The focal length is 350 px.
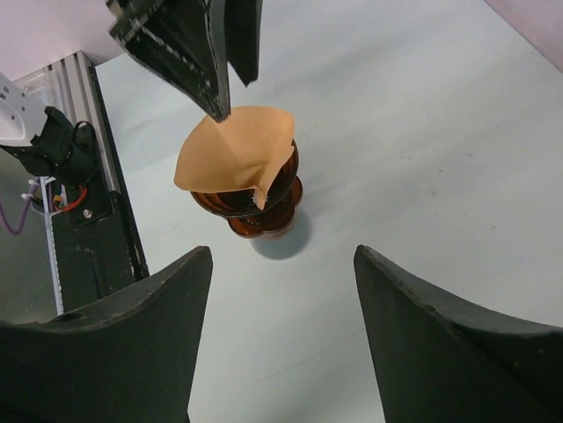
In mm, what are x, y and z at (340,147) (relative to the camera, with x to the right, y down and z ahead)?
(87, -103, 538)

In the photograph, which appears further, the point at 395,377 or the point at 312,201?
the point at 312,201

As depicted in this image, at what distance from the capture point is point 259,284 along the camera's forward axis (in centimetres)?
48.2

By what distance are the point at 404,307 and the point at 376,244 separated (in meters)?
0.397

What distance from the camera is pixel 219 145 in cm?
30.7

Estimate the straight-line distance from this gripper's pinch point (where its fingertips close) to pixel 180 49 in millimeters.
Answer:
149

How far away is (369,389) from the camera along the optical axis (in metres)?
0.413

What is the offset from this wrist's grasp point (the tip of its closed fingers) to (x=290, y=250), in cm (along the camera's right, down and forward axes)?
(0.9, 3.6, 34.1)

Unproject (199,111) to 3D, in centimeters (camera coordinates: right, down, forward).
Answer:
(-15.4, -18.2, 61.3)

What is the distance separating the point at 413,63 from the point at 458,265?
0.345 meters

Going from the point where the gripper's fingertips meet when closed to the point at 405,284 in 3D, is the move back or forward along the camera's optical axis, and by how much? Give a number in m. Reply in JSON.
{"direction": "back", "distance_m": 0.051}

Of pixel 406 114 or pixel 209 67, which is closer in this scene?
pixel 209 67

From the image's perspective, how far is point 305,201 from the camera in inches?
20.29

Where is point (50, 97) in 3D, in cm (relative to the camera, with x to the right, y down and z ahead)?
(-47.5, -23.4, 68.7)

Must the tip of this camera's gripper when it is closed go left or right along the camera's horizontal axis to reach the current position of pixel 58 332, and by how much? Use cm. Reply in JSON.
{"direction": "left", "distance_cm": 3.8}

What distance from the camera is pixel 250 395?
0.432m

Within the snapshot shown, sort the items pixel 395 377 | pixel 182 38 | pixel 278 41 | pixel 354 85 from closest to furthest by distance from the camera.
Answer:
pixel 395 377 → pixel 182 38 → pixel 354 85 → pixel 278 41

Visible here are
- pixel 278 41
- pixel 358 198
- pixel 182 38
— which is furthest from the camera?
pixel 278 41

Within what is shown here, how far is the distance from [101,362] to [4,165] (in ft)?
2.551

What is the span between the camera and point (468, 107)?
0.527 metres

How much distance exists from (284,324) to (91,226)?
0.356 meters

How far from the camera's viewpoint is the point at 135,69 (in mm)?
681

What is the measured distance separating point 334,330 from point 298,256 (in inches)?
4.36

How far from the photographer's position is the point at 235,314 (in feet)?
1.550

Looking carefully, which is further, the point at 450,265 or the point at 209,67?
the point at 450,265

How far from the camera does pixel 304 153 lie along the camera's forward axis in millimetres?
545

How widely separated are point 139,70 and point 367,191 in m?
0.511
